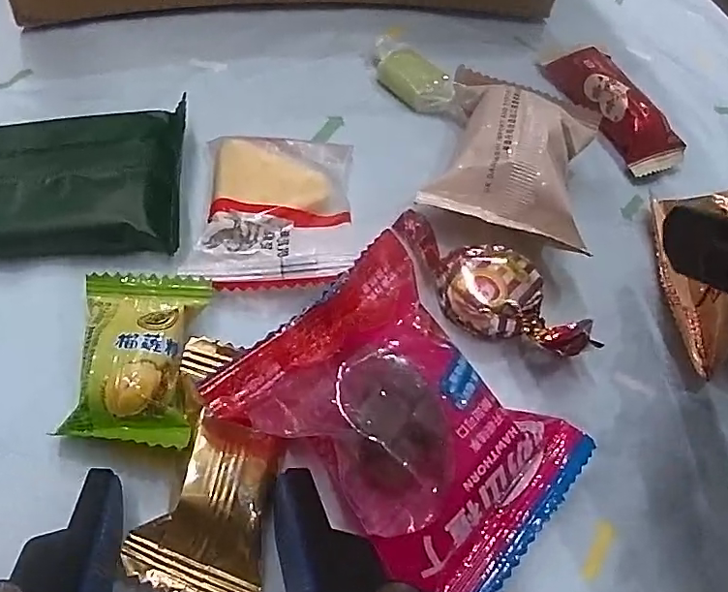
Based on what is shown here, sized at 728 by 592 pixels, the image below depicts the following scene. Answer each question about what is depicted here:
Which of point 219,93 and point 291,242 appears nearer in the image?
point 291,242

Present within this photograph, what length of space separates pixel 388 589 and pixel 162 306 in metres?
0.083

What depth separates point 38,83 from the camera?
0.578 ft

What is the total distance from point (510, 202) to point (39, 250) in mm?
127

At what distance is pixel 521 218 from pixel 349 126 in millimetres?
64

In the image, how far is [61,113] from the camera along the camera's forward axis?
0.557 feet

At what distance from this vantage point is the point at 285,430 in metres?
0.114

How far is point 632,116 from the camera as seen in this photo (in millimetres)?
202

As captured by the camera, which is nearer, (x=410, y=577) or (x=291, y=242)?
(x=410, y=577)

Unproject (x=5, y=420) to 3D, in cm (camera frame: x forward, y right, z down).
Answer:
(11.7, -8.2, 2.9)

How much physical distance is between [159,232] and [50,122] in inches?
2.22

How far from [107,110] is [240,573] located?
14.6 cm

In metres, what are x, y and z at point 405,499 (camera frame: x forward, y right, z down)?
(0.110, 0.009, 0.038)

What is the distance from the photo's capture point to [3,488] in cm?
10.9

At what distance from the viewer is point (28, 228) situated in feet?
0.445

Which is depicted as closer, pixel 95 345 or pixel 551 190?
pixel 95 345

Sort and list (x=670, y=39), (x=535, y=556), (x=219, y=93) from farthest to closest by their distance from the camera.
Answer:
1. (x=670, y=39)
2. (x=219, y=93)
3. (x=535, y=556)

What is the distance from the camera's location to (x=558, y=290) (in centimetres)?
16.9

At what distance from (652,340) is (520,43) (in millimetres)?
139

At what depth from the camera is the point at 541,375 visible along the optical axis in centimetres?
15.3

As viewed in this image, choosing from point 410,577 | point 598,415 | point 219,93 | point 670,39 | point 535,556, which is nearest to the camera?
point 410,577

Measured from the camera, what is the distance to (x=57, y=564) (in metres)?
0.076

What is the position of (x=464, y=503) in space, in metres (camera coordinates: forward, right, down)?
(0.109, 0.021, 0.039)
